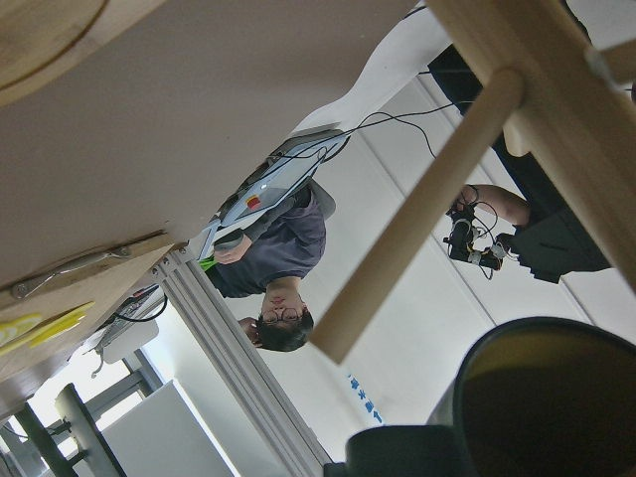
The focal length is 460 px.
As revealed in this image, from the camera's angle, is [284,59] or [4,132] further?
[284,59]

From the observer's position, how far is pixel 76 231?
36.9 cm

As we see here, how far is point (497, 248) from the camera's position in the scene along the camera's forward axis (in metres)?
1.08

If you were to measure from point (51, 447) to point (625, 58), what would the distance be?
143.5 centimetres

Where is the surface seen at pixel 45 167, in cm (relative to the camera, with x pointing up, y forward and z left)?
(4.2, 26.1, 15.4)

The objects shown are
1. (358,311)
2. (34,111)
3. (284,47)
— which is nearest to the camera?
(358,311)

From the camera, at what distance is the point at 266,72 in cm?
32.6

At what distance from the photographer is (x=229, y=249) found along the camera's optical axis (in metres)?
1.44

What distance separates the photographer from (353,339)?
3.66 inches

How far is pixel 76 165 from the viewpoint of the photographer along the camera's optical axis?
280mm

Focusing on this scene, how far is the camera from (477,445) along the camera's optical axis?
0.581 feet

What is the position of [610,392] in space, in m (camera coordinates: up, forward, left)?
(-0.051, 0.156, -0.099)

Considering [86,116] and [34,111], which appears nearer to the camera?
[34,111]

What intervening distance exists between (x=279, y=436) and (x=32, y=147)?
485 millimetres

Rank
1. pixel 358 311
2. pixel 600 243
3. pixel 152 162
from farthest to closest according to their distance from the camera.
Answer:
pixel 152 162 > pixel 600 243 > pixel 358 311

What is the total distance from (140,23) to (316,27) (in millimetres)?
141

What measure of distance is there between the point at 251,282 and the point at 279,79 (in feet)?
4.67

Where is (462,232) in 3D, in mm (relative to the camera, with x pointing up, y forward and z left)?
(23, 1126, -351)

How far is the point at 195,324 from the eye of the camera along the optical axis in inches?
24.47

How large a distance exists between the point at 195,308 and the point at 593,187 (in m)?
0.57

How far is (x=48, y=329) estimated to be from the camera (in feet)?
1.64

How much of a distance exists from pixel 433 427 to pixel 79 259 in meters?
0.39

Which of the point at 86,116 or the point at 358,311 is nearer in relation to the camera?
the point at 358,311
